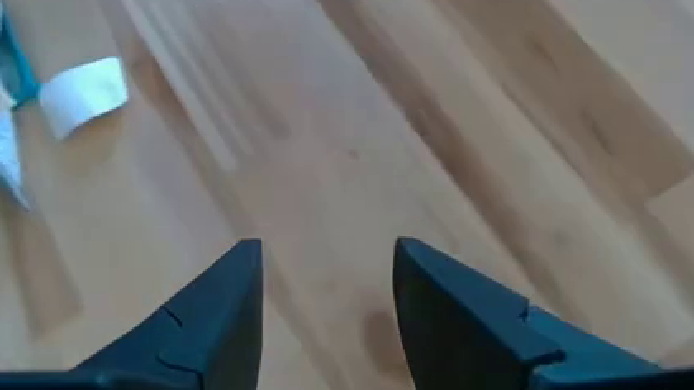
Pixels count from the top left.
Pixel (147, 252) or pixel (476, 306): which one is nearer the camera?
pixel (476, 306)
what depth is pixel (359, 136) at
25.8 cm
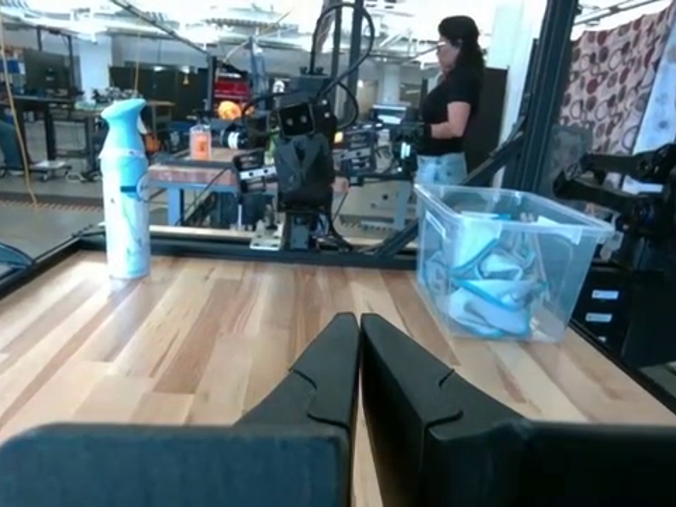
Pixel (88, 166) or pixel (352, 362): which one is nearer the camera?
pixel (352, 362)
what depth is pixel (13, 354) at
42.8 cm
